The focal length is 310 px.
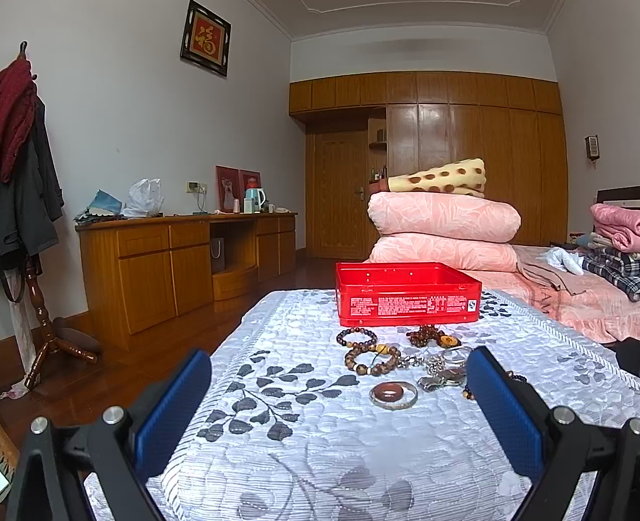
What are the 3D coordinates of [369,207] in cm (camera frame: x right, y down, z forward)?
(21.3, -22.9, 132.3)

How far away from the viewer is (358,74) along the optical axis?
3612mm

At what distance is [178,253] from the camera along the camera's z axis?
177.9cm

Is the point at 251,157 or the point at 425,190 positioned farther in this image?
the point at 251,157

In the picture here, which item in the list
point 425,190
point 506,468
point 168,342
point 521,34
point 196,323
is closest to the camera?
point 506,468

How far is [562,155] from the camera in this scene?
2.809 metres

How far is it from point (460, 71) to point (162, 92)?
340.8 cm

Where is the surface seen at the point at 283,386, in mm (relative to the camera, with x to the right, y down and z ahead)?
(-41, 135, 316)

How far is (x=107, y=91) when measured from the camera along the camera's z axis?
4.907ft

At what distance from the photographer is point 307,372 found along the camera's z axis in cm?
35.0

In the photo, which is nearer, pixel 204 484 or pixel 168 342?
pixel 204 484

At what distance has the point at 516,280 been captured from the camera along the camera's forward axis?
1.026 meters

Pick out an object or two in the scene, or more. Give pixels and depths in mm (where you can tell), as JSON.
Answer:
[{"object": "bench", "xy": [288, 463], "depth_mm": 198}, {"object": "silver bangle", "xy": [394, 394]}]

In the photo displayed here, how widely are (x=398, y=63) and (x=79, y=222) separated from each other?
12.924 ft

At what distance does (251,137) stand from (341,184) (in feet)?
5.354

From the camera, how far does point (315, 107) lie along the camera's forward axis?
3.884 meters

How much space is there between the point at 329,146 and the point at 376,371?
451.0 cm

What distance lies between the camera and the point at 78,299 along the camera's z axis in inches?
59.00
